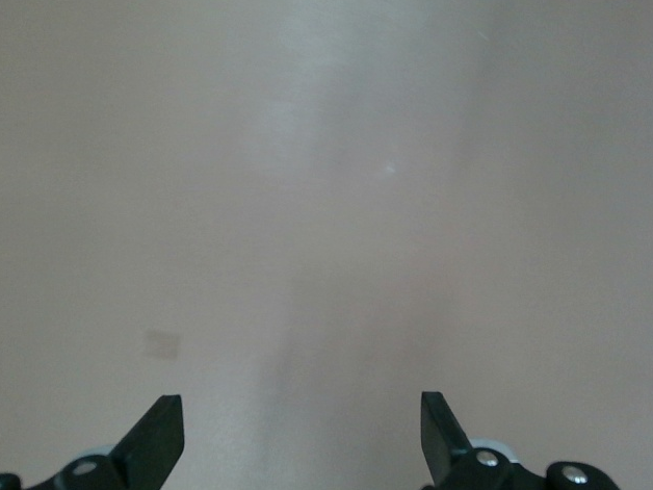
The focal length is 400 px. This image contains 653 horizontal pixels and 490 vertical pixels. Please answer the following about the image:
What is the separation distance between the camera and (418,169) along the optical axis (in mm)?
335

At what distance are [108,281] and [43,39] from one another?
203 mm

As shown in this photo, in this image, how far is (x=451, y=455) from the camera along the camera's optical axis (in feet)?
0.366

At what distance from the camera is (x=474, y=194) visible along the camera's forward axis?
33.6 centimetres

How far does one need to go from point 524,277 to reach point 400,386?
5.58 inches

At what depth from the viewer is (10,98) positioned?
33.1 cm

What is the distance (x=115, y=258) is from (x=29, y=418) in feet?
0.536

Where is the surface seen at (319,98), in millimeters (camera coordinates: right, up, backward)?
(-6, 120, -331)

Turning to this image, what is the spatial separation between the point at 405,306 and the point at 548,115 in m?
0.198

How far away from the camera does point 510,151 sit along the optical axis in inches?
13.11

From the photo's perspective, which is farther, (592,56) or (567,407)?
(567,407)

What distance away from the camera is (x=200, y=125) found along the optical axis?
33.2 cm

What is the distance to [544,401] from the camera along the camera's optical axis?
1.146 feet

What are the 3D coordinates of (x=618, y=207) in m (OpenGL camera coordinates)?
(0.247, 0.032, -0.336)

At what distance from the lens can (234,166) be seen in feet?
1.099

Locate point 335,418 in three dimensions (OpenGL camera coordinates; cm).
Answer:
(0.8, -15.2, -35.1)

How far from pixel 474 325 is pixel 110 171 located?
33.4cm

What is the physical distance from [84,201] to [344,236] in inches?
8.66

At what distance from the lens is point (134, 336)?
0.346 m
